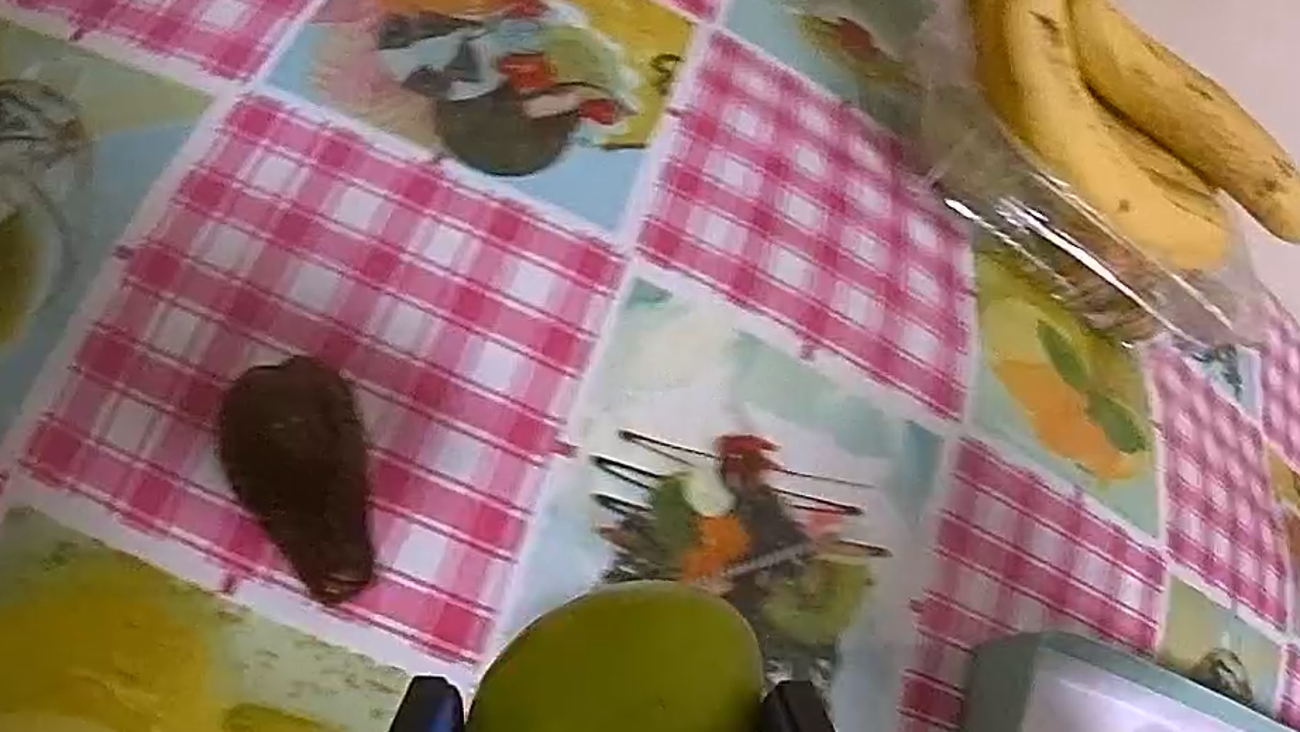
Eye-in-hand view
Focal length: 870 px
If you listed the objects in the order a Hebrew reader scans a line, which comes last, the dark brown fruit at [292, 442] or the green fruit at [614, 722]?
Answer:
the dark brown fruit
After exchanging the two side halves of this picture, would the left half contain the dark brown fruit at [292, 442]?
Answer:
no
